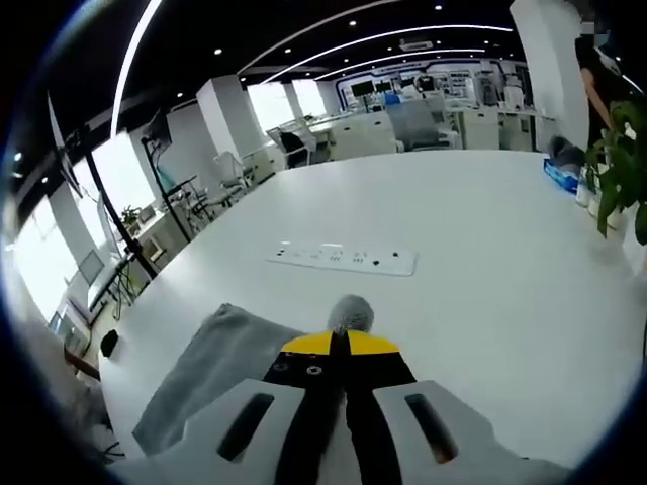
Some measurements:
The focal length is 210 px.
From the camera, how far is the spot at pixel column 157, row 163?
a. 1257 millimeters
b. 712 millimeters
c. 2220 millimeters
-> a
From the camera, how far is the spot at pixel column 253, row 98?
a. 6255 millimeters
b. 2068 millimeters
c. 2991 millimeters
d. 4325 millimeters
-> d
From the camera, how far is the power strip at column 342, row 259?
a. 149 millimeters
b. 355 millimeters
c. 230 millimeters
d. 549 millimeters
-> b
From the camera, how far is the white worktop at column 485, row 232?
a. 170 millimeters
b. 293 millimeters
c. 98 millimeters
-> b
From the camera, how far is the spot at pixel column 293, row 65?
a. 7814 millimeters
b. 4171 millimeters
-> b
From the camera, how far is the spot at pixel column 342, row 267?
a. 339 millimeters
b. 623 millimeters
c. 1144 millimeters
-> a
